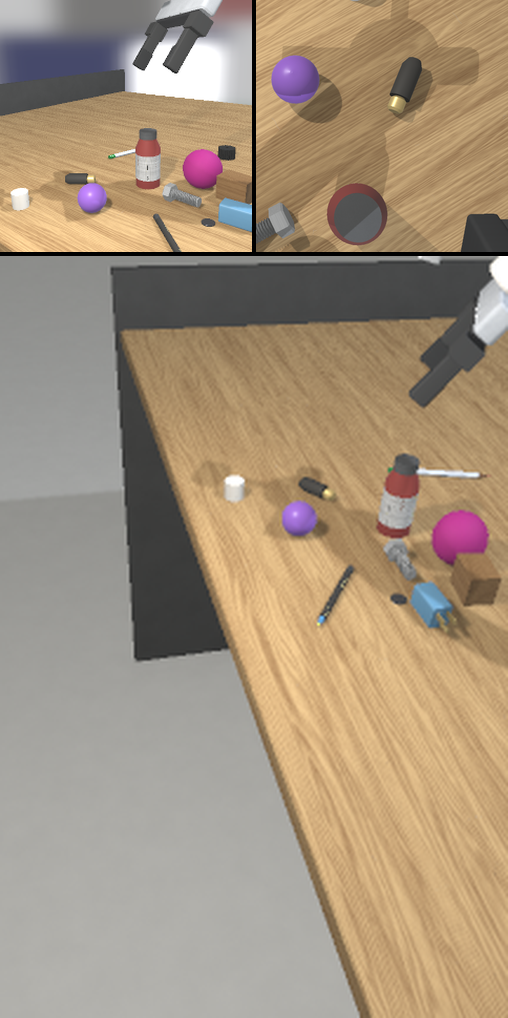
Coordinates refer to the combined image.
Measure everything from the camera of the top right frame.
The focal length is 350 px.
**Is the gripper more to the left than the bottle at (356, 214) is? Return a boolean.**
true

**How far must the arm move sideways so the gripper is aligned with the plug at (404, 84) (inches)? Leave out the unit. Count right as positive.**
2.9

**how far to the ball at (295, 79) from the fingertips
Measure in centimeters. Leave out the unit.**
19.7

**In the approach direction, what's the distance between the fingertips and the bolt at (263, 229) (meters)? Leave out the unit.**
0.147

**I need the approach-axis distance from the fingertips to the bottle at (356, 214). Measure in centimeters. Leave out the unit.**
8.8

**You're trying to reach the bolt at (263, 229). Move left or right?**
left

